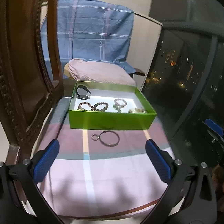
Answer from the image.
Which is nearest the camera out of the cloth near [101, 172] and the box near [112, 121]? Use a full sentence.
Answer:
Looking at the cloth near [101, 172] and the box near [112, 121], the camera sits closer to the cloth.
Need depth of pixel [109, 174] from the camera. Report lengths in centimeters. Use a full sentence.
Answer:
Pixel [109, 174] sits 22.1 centimeters from the camera.
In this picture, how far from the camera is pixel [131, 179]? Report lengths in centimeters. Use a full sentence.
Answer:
The range from the camera to pixel [131, 179] is 21.7 centimeters.
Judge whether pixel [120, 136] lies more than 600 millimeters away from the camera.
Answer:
no
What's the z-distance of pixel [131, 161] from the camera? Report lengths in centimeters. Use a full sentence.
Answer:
The range from the camera to pixel [131, 161] is 26.1 centimeters.
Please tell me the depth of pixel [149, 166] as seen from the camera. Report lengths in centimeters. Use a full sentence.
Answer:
Pixel [149, 166] sits 25.4 centimeters from the camera.
